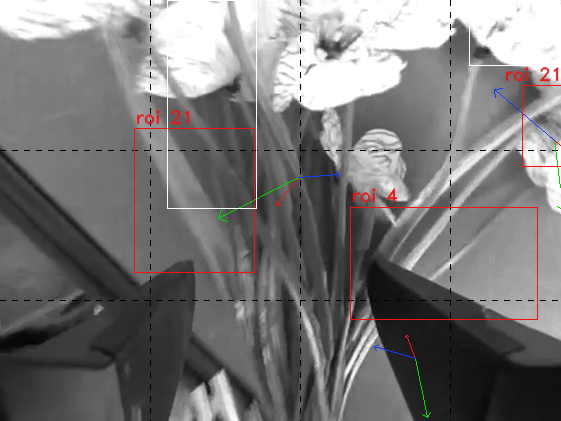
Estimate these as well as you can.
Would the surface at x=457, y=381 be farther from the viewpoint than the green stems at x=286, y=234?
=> nope
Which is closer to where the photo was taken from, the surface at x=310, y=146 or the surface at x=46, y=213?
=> the surface at x=310, y=146
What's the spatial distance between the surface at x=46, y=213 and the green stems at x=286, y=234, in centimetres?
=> 9.2 centimetres
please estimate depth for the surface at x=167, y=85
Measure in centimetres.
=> 10.2 centimetres
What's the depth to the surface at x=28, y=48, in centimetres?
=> 11.9 centimetres
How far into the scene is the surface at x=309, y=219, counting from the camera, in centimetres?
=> 11.1 centimetres
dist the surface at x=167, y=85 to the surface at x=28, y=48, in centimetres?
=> 5.9 centimetres
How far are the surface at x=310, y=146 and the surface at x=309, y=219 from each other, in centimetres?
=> 2.1 centimetres
